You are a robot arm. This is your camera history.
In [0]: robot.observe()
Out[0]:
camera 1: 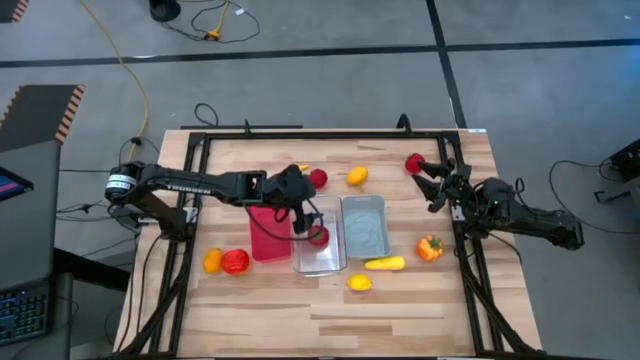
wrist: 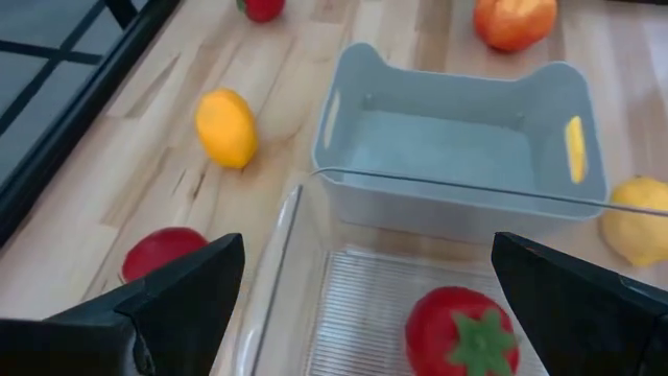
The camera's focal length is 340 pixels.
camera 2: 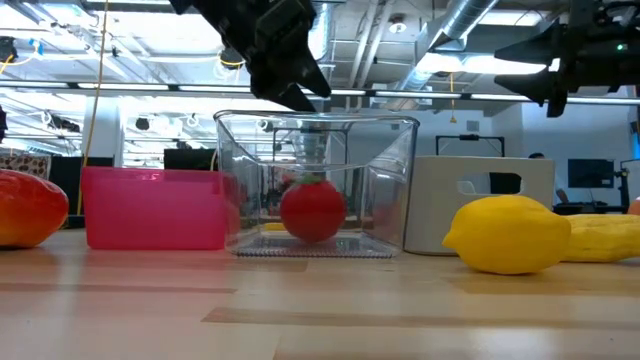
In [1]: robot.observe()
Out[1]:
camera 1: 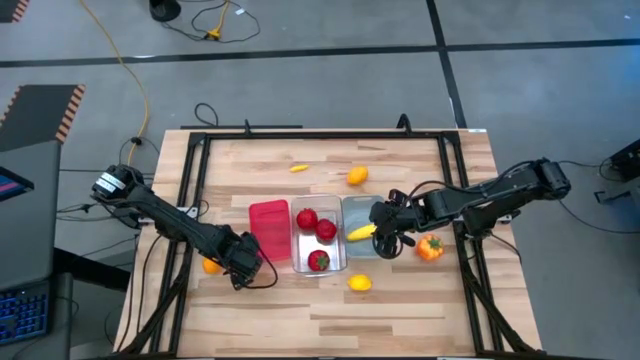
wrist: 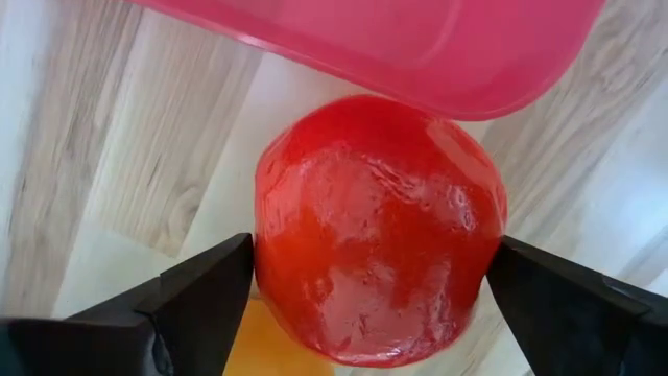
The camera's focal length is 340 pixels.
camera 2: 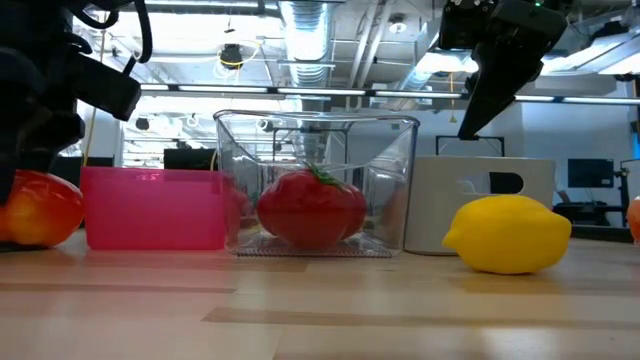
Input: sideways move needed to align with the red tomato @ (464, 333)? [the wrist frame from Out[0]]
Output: Roughly 6.2 centimetres right for the red tomato @ (464, 333).
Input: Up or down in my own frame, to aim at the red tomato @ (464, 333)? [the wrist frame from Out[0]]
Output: It has to go down to point at the red tomato @ (464, 333).
